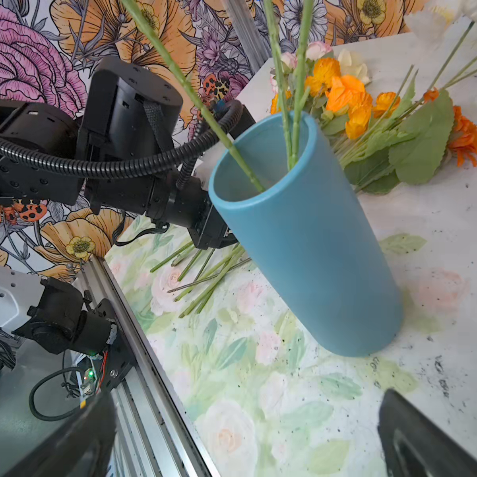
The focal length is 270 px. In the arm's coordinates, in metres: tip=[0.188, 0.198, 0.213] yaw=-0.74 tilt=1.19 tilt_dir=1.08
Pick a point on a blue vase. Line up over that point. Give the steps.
Blue vase: pixel (300, 227)
Where the gripper would land: (363, 444)
Gap right in the image ≈ 0.026 m (measured parallel to the ground, though from here the point appears left of the landing spot)
Gap up in the image ≈ 0.079 m
Image right, in the arm's axes = (cos(yaw), sin(yaw)) = (cos(-0.74), sin(-0.74)) = (0.738, -0.674)
Image up, in the arm's axes = (-sin(yaw), cos(yaw)) = (0.674, 0.738)
Move = gap right × image right + gap up × image up = 0.026 × (0.738, -0.674) + 0.079 × (0.674, 0.738) = (0.072, 0.041) m
Target = tip + move = (0.188, 0.198) + (0.072, 0.041) = (0.260, 0.239) m
Distance to move = √(0.072² + 0.041²) = 0.083 m
Lined up already (within 0.02 m)? 0.083 ≥ 0.02, so no
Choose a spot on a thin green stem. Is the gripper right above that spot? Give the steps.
Thin green stem: pixel (231, 146)
Where the gripper would land: (363, 444)
Gap right in the image ≈ -0.002 m
Gap up in the image ≈ 0.136 m
Image right, in the arm's axes = (cos(yaw), sin(yaw)) = (cos(-0.74), sin(-0.74)) = (0.738, -0.674)
Image up, in the arm's axes = (-sin(yaw), cos(yaw)) = (0.674, 0.738)
Move = gap right × image right + gap up × image up = -0.002 × (0.738, -0.674) + 0.136 × (0.674, 0.738) = (0.090, 0.102) m
Target = tip + move = (0.188, 0.198) + (0.090, 0.102) = (0.278, 0.300) m
Distance to move = √(0.090² + 0.102²) = 0.136 m
Lined up (within 0.02 m)? 0.136 ≥ 0.02, so no
